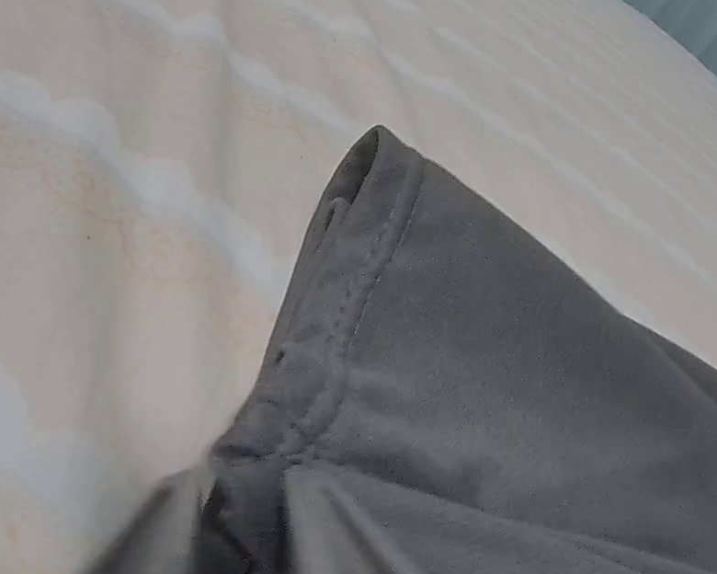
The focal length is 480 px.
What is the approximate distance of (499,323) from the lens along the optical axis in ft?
0.49

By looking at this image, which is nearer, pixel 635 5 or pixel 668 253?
pixel 668 253

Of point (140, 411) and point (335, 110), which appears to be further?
point (335, 110)

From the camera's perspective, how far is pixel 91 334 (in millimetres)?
93

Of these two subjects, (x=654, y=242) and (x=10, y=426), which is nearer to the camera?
(x=10, y=426)

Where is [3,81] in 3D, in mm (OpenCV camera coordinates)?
(-109, -64, 113)

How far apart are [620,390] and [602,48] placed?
18.86 inches

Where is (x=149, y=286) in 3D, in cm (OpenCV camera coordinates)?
(-4.9, 0.1, 10.6)

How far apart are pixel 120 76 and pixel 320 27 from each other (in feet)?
0.38

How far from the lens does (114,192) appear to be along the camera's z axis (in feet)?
0.37

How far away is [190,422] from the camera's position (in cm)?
9.6

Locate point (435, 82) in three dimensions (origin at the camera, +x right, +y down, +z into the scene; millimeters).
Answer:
(43, -103, 236)

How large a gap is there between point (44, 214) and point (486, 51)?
0.29 metres

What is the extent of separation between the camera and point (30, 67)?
0.12m

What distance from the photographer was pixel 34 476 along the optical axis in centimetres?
7.4

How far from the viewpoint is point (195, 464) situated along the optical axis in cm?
9.2

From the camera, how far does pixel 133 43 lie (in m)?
0.15

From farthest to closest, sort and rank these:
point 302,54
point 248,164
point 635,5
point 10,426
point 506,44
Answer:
point 635,5 → point 506,44 → point 302,54 → point 248,164 → point 10,426

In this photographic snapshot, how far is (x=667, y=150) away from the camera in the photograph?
37.9 cm

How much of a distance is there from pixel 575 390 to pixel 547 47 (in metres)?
0.33

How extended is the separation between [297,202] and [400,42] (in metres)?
0.15

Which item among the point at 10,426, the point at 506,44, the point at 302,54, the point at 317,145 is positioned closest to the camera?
the point at 10,426

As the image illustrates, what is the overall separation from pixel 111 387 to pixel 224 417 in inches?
0.99
